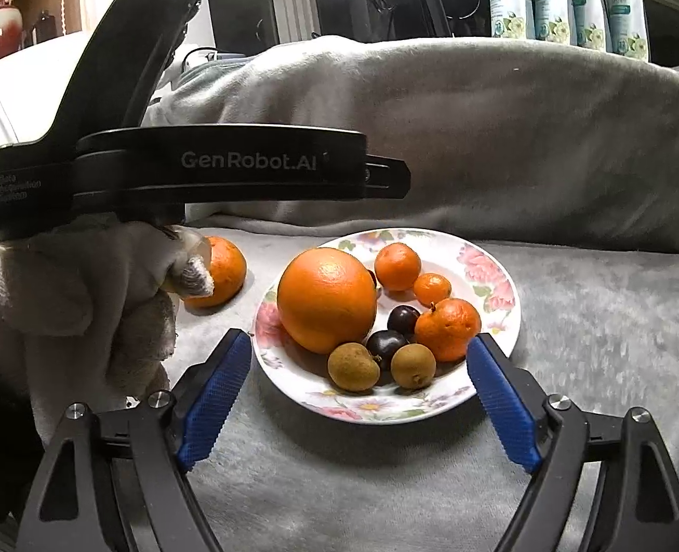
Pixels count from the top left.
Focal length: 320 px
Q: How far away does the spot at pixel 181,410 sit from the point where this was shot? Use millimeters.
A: 72
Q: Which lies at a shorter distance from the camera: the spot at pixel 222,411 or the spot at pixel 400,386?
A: spot at pixel 222,411
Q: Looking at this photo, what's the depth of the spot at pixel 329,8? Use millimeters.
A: 843
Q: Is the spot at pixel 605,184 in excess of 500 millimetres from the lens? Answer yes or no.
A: No
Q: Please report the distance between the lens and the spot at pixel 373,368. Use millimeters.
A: 169
